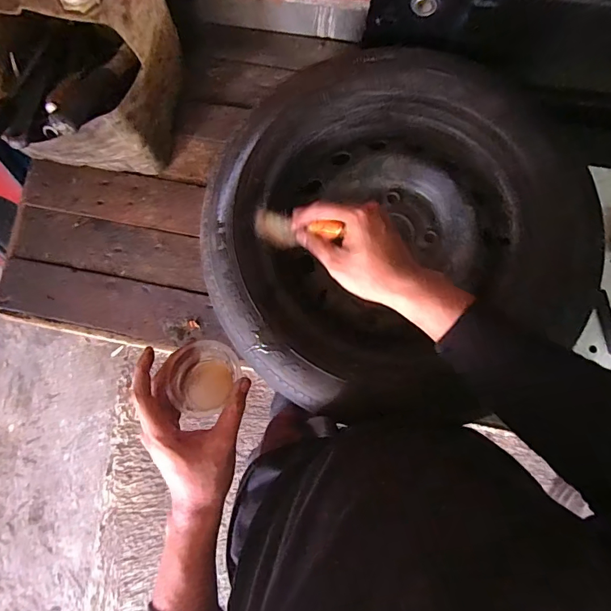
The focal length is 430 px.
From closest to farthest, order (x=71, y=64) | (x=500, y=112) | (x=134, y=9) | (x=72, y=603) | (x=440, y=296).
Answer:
1. (x=440, y=296)
2. (x=134, y=9)
3. (x=500, y=112)
4. (x=71, y=64)
5. (x=72, y=603)

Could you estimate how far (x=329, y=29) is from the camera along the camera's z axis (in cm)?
78.3

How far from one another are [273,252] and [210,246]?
0.09 metres

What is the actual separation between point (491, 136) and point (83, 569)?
1619 millimetres

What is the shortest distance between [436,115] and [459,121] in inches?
1.27

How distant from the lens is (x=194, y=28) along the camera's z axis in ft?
2.32

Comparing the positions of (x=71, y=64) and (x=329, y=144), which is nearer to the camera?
(x=329, y=144)

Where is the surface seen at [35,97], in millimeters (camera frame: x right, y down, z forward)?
(-382, -294, 567)

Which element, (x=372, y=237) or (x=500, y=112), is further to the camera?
(x=500, y=112)

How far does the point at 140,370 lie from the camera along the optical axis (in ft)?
1.23

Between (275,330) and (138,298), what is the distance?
0.30 metres

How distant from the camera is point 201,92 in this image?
75.8cm

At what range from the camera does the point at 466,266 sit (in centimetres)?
60.7

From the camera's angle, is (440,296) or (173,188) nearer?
(440,296)

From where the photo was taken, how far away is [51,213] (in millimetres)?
742

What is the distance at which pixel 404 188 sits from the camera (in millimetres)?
639

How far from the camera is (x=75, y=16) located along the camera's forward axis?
494mm

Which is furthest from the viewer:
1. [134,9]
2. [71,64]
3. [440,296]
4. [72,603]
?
[72,603]

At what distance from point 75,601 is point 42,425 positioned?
0.55 m

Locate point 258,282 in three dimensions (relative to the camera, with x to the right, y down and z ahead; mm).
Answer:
(-63, -31, 564)

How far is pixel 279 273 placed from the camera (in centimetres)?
57.9

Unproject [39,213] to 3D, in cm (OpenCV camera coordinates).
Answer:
(-48.4, -16.8, 74.1)

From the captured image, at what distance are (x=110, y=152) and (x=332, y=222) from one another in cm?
43.0
